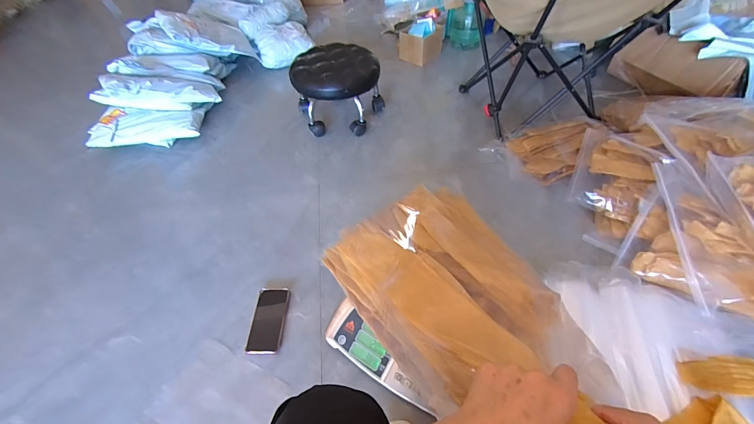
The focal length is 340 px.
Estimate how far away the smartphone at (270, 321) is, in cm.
81.8
